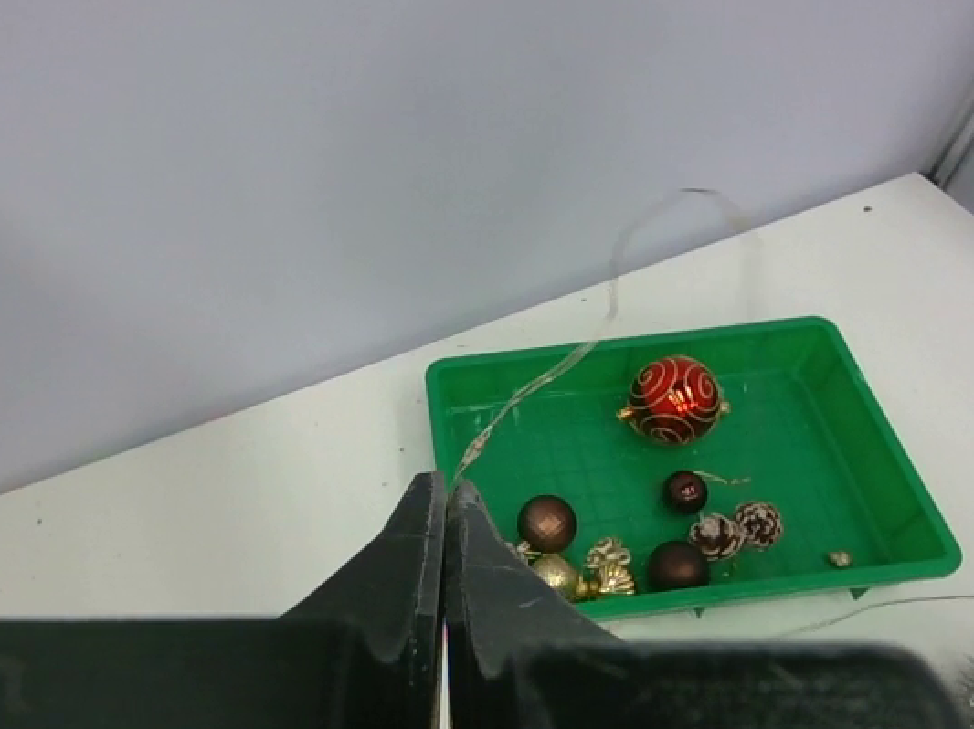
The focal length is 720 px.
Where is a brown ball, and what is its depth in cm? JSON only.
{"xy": [549, 523], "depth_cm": 56.4}
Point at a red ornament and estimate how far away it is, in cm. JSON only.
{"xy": [675, 406], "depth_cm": 59.5}
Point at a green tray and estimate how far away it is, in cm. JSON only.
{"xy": [804, 432], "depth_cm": 64.5}
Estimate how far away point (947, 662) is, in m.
0.525
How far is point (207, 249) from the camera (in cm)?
55.5
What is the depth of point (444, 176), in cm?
59.1
